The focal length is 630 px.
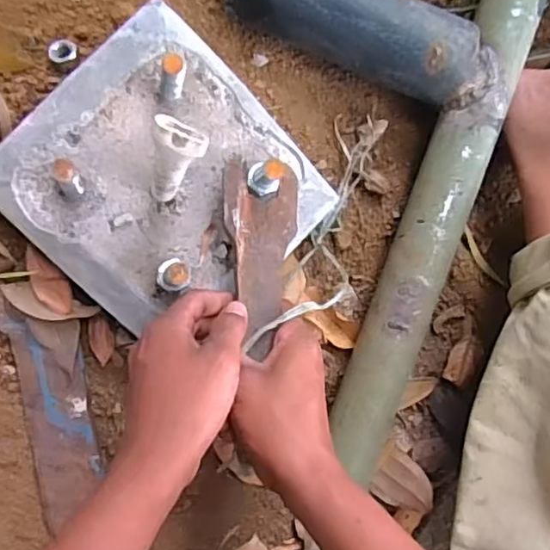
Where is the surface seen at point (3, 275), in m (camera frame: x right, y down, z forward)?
(-0.213, 0.003, 0.505)

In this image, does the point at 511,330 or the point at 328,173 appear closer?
the point at 511,330

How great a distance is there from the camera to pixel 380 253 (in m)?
0.59

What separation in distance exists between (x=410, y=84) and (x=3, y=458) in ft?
1.53

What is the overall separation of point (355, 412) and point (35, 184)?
0.31 metres

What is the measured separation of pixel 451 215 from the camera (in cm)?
54.6

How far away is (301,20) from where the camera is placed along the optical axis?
0.55 metres

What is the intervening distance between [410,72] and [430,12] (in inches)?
1.90

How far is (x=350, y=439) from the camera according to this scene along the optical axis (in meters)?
0.53

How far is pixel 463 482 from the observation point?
0.50 m

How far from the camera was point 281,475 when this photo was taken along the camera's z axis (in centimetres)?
38.4

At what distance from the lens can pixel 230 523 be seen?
55.1 cm

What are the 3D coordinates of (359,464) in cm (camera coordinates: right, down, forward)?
(7.4, 16.5, 52.4)

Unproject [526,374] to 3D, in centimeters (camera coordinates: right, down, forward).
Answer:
(20.2, 8.1, 48.9)

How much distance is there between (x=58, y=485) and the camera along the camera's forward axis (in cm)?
50.8

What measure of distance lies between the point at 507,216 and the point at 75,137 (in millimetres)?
415

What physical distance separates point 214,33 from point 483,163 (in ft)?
0.89

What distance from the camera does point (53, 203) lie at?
47.4 cm

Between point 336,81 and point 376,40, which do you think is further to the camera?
point 336,81

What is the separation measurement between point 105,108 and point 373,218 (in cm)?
25.4
